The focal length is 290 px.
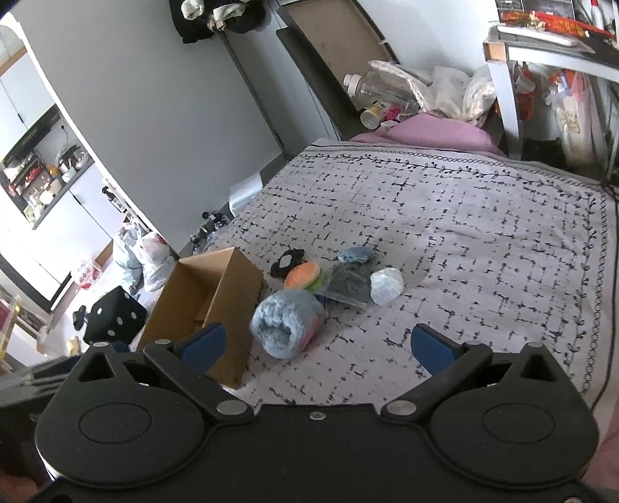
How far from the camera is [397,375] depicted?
29.4 centimetres

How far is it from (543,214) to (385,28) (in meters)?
0.86

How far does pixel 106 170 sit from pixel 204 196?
0.58 meters

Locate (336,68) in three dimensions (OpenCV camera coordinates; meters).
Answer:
(0.053, -0.534, 0.707)

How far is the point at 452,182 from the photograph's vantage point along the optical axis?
455 millimetres

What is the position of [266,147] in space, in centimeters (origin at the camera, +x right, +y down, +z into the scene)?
(-31.7, -65.8, 168.4)

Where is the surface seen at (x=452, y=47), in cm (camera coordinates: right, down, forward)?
(43.6, -66.8, 67.9)

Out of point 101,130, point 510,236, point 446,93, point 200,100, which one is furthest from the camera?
point 200,100

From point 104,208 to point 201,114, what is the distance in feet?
4.71

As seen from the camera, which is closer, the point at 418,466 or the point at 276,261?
the point at 418,466

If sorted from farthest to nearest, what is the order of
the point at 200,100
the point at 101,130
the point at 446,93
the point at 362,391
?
the point at 200,100, the point at 101,130, the point at 446,93, the point at 362,391

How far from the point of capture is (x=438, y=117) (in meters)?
0.59

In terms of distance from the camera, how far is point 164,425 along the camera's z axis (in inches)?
1.78

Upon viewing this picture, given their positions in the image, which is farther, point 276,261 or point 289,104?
point 289,104

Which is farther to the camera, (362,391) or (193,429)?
(362,391)

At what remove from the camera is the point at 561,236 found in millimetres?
303

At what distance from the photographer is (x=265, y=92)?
1.44 m

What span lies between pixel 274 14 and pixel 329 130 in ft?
2.21

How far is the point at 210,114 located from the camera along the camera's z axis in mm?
1356

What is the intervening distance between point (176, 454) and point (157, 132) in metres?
1.52

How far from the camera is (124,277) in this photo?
146.9 centimetres

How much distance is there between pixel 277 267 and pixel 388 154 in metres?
0.33

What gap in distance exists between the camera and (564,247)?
29.1cm
